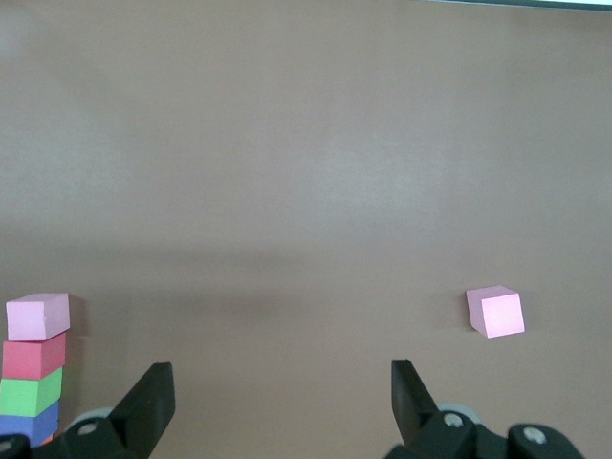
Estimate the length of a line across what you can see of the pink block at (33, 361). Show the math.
Real size ~ 6.1 cm
Edge pixels: (33, 341), (33, 379)
Apparent size = 379 - 341 = 38 px
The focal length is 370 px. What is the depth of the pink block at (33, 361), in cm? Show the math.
Distance from the camera = focal length * real size / apparent size = 370 * 6.1 / 38 = 59.4 cm
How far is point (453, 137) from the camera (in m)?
0.611
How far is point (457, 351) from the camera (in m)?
0.633
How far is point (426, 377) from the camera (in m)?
0.636
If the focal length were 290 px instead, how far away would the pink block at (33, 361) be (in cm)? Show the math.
Distance from the camera = focal length * real size / apparent size = 290 * 6.1 / 38 = 46.6 cm
